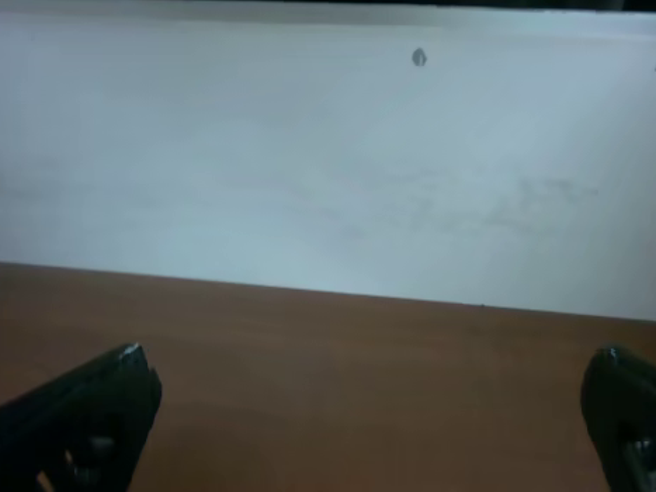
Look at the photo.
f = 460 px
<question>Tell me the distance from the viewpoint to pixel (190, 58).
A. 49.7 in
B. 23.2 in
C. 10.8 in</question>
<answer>B</answer>
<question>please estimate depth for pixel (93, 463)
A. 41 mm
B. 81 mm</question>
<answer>B</answer>
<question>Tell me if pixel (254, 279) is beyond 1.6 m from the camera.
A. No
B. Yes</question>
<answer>A</answer>
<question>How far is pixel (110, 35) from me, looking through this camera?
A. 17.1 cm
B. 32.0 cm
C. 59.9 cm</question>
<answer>C</answer>
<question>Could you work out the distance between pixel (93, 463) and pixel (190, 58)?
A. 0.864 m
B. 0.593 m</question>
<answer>B</answer>
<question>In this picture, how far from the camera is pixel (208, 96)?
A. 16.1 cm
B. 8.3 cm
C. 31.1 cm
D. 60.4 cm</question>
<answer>D</answer>
